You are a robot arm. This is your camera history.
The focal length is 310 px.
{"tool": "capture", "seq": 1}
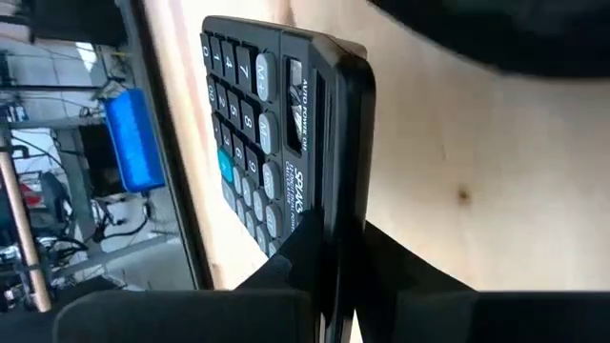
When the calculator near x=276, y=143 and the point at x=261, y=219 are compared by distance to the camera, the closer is the calculator near x=276, y=143.
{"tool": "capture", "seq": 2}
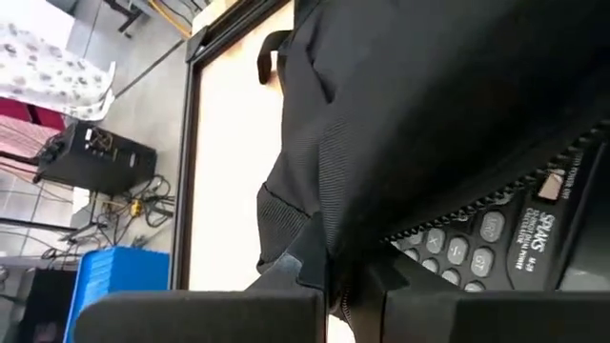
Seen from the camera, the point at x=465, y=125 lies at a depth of 8.3 cm.
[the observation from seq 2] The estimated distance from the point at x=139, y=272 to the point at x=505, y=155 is 151.6 cm.
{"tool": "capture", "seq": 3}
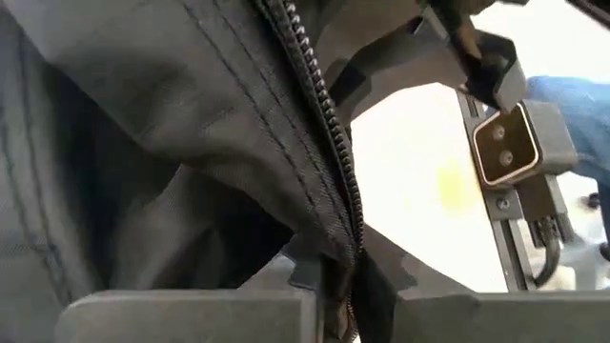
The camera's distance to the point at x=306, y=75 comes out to 6.2 cm.
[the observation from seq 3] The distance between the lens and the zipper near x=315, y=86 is 6.3 cm.
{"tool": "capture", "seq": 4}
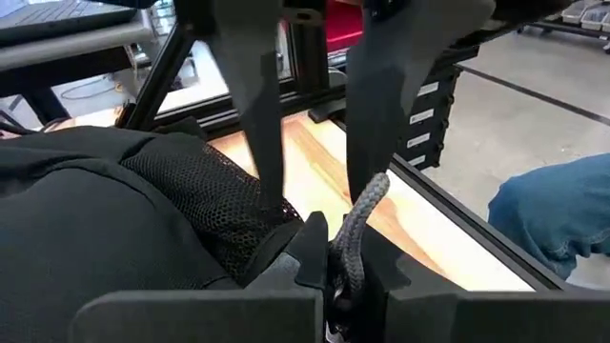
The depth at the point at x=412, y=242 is 23.7 cm.
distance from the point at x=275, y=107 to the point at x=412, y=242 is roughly 17.4 cm
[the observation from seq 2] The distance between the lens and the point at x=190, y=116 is 58.0 cm.
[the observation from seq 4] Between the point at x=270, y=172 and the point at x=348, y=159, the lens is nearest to the point at x=270, y=172.
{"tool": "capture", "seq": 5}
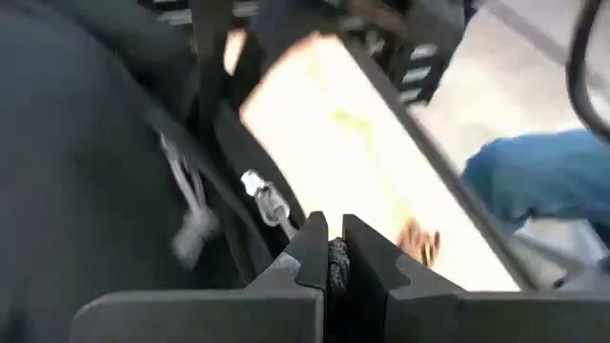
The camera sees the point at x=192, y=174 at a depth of 18.3 cm.
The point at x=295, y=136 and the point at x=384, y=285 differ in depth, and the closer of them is the point at x=384, y=285.
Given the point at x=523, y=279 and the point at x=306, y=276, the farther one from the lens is the point at x=523, y=279.
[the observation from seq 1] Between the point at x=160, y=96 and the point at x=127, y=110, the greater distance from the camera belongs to the point at x=127, y=110.
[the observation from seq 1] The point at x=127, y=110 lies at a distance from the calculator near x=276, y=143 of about 144.0 cm.
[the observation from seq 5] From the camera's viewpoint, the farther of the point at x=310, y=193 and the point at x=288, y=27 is the point at x=310, y=193.
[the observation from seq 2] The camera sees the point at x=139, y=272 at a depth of 131.7 cm.
